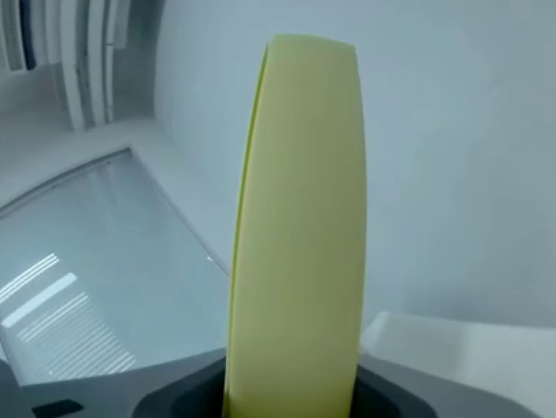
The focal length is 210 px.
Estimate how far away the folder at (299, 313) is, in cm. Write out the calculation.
Real size: about 4.8 cm
Endpoints: (228, 308), (361, 318)
Size in pixels = sqrt((361 - 228)^2 + (318 - 308)^2) = 133 px
Depth = focal length * real size / size in pixels = 210 * 4.8 / 133 = 7.6 cm
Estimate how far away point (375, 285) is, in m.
0.86
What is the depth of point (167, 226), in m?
1.05
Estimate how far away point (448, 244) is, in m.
0.59
